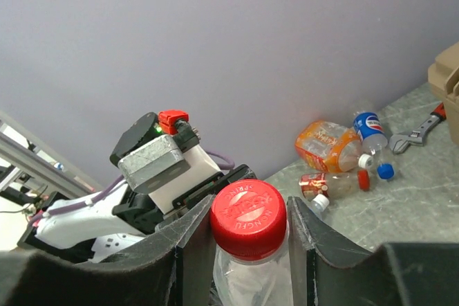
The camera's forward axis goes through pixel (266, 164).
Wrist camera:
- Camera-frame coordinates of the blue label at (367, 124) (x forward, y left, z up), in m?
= (0.670, -0.227, 0.089)
